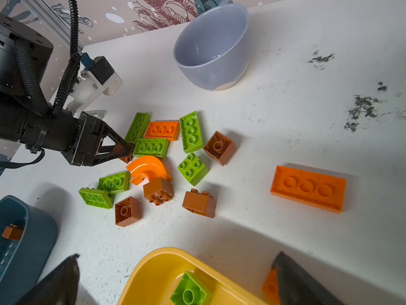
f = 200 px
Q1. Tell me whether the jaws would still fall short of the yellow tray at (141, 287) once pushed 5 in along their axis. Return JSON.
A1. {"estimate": false}

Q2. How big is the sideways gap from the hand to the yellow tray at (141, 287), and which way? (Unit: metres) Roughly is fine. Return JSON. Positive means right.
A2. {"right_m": -0.04}

